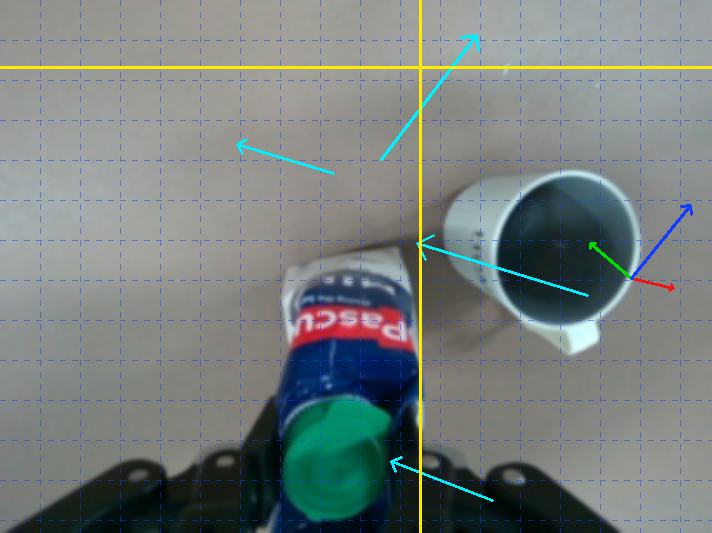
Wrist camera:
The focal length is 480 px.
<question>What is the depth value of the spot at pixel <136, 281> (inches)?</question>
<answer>The spot at pixel <136, 281> lies at roughly 12.5 inches from the camera.</answer>
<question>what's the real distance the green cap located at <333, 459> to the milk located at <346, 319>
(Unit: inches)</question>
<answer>Taking depth into account, the green cap located at <333, 459> and the milk located at <346, 319> are 2.0 inches apart.</answer>
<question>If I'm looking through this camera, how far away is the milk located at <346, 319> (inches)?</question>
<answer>In camera coordinates, the milk located at <346, 319> has a depth of 6.5 inches.</answer>
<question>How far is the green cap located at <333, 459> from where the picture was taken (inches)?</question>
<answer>The distance from the camera to the green cap located at <333, 459> is 5.0 inches.</answer>
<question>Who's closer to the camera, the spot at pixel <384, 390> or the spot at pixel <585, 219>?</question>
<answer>From the camera's viewpoint, the closer of the spot at pixel <384, 390> and the spot at pixel <585, 219> is the spot at pixel <384, 390>.</answer>
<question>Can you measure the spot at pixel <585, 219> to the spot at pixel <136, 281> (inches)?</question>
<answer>Taking depth into account, the spot at pixel <585, 219> and the spot at pixel <136, 281> are 11.3 inches apart.</answer>
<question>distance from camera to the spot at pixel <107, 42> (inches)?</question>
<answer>The distance from the camera to the spot at pixel <107, 42> is 11.4 inches.</answer>
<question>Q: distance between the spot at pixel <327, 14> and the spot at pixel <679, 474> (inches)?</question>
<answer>The distance from the spot at pixel <327, 14> to the spot at pixel <679, 474> is 17.5 inches.</answer>
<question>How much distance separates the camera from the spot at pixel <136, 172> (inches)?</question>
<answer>In this image, the depth of the spot at pixel <136, 172> is roughly 12.0 inches.</answer>
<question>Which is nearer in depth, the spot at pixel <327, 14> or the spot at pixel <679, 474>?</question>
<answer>Out of the spot at pixel <327, 14> and the spot at pixel <679, 474>, closest to the camera is the spot at pixel <327, 14>.</answer>
